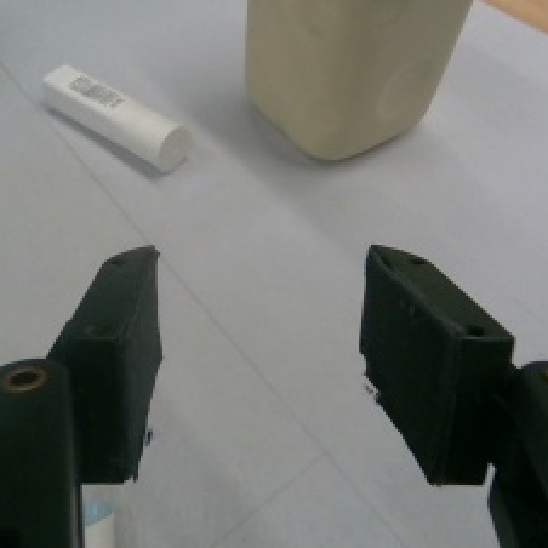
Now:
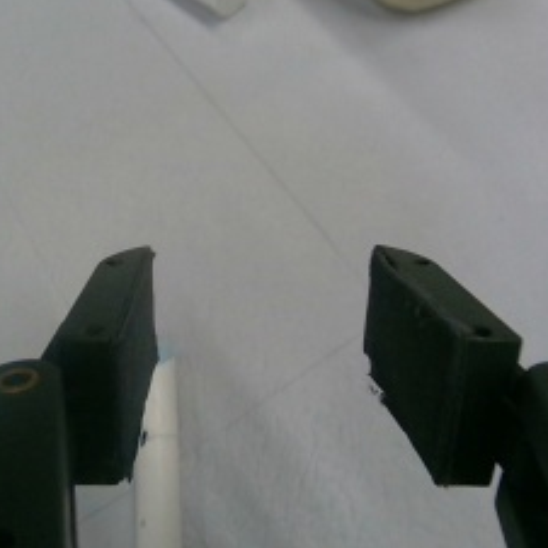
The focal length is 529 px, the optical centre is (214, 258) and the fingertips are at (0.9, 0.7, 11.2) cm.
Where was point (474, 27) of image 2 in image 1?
[391, 172]
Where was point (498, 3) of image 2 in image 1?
[410, 150]
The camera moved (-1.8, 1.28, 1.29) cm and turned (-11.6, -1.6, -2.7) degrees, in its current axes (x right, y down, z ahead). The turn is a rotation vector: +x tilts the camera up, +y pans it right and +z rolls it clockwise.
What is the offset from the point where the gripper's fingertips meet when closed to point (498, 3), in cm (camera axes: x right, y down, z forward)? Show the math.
Same point in image 1: (410, 150)
Lens distortion: small
Without the rotation = (410, 150) rotated by (11.6, 1.6, 2.7) degrees = (448, 41)
Shift in x = 448 − 498 = -50 px
Pixels from centre = 448 − 214 = 234 px
Depth = (focal length × move right − pixels from centre × move ahead) ÷ shift = (529 × (-1.8) − 234 × 1.29) ÷ (-50) = (-952.2 − 301.86) ÷ (-50) = -1254.06 ÷ (-50) = 25.1 cm
Right of the camera ≈ 13.6 cm
Down from the camera ≈ -12.2 cm
Offset = (right, down, depth) − fingertips = (13.6, -12.2, 25.1) − (0.9, 0.7, 11.2) = (12.7, -12.9, 13.9) cm
If I closed now, would that point be between the fingertips? no
